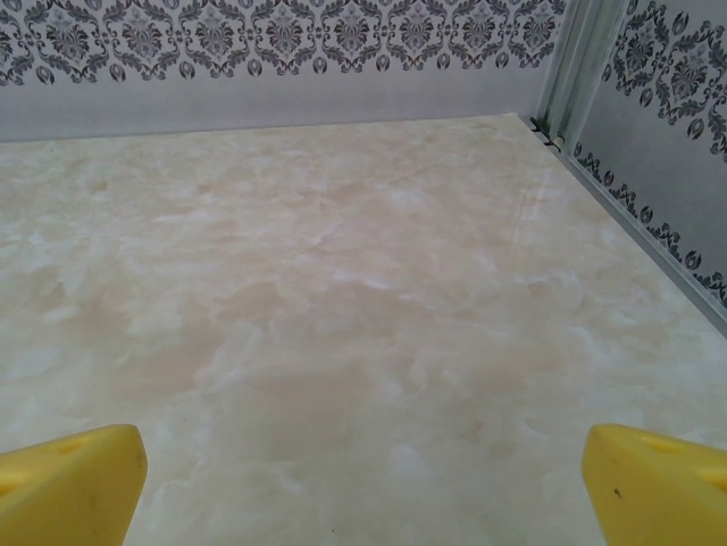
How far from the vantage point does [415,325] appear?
0.24 metres

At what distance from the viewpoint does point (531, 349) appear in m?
0.24

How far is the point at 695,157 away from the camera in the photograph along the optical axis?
333 millimetres

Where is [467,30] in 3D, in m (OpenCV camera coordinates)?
(0.097, -0.232, 0.416)

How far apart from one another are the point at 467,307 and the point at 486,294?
0.68 inches

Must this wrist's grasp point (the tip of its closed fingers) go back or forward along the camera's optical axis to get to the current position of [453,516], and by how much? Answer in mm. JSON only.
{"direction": "forward", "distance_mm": 81}

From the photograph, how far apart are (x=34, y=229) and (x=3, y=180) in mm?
76

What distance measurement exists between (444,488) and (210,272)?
0.17 m

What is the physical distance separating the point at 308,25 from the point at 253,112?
0.09 meters

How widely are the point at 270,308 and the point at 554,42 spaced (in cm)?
39.5

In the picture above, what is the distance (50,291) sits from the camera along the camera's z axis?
0.818 ft

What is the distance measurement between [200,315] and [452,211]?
186 mm

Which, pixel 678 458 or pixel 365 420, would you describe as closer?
pixel 678 458

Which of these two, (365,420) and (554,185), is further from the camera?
(554,185)

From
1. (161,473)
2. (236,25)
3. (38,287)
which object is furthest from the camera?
(236,25)

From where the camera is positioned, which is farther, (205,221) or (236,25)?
(236,25)

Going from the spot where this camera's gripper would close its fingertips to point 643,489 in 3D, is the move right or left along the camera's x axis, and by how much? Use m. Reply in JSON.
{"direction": "right", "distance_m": 0.047}

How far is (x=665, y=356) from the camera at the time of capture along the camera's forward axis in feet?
0.78

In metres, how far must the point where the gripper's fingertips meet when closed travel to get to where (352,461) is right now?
0.10

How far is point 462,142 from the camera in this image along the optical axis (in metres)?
0.40

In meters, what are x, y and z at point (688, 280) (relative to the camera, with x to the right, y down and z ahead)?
(0.248, 0.002, 0.337)

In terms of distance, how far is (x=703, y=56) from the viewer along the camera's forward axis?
32.1 centimetres

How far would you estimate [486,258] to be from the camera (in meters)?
0.29

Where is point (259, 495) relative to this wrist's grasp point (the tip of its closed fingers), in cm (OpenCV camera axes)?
(-4.2, 5.1, 8.4)

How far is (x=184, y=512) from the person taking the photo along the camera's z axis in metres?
0.17

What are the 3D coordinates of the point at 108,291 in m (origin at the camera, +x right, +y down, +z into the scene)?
(-0.145, 0.008, 0.252)

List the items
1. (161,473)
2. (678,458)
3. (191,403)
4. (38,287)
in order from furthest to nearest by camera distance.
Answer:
1. (38,287)
2. (191,403)
3. (161,473)
4. (678,458)
